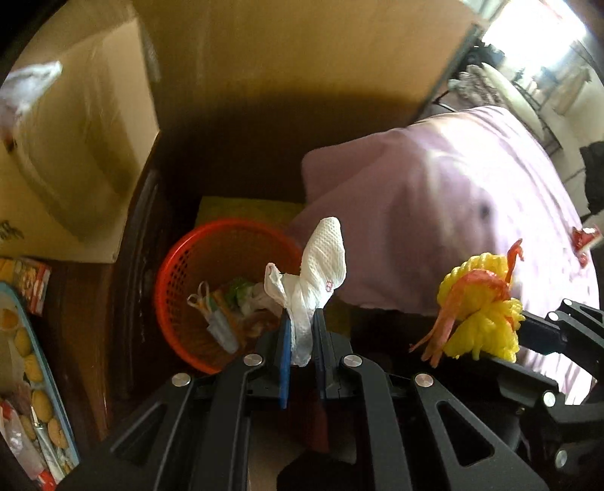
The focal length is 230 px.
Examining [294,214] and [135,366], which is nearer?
[135,366]

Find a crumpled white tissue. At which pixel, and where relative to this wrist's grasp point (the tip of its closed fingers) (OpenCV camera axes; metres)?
(321,272), offset (0.010, -0.027, -0.006)

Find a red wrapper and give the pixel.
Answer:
[583,240]

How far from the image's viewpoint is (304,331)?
113 millimetres

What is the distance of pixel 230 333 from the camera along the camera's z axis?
1.232 feet

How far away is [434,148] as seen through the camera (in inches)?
7.57

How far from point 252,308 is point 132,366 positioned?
233 mm

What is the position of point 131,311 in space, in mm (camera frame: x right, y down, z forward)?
(-223, 70, 235)

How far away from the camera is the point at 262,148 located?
1.275ft

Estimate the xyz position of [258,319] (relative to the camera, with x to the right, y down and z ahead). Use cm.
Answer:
(-8.0, 10.8, 39.1)

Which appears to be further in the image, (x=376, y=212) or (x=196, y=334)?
(x=196, y=334)

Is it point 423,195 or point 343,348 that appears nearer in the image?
point 343,348

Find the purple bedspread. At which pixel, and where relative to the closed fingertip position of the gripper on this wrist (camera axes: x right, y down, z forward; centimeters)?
[453,212], offset (13.5, -7.6, 4.3)

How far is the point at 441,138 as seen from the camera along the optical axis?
7.95 inches

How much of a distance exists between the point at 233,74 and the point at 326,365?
35.2 centimetres

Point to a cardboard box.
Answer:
(76, 132)

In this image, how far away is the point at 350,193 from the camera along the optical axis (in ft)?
0.789

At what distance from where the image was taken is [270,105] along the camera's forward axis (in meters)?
0.299

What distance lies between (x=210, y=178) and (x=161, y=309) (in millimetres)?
318

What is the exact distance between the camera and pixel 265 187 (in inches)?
19.82

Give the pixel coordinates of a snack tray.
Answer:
(23, 359)

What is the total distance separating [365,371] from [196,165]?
47.8cm

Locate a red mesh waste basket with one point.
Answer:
[177,272]
